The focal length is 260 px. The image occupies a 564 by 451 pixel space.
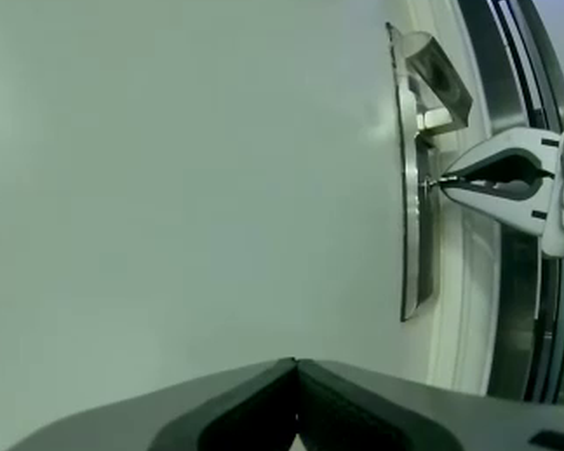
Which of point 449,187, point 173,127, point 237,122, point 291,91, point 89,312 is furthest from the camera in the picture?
point 449,187

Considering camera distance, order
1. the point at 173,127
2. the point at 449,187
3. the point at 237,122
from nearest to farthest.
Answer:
1. the point at 173,127
2. the point at 237,122
3. the point at 449,187

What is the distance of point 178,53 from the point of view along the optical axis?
0.117 m

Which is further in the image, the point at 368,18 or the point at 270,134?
the point at 368,18

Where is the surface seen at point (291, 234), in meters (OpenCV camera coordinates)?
(0.006, 0.005, 0.155)

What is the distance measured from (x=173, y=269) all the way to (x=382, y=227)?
170 millimetres

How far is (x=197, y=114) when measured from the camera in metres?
0.123

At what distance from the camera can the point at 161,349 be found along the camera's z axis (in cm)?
10.6

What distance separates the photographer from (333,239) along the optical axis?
0.578ft

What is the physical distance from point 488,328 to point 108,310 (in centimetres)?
41.8

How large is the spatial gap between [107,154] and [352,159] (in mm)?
162

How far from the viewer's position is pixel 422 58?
0.149 metres

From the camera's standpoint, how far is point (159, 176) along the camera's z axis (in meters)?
0.111

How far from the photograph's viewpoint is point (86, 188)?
0.093m

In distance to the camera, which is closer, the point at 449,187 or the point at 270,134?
the point at 270,134

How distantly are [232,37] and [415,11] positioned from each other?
37.2 centimetres

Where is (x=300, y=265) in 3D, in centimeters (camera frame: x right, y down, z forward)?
(1.1, 2.4, 15.7)

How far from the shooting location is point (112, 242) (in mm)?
98

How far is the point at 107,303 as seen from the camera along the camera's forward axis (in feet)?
0.313

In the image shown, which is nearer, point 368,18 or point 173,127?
point 173,127

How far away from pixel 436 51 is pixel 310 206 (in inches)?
5.60

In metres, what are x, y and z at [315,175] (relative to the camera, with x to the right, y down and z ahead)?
(0.022, -0.033, 0.170)

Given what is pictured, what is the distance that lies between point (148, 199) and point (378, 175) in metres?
0.181
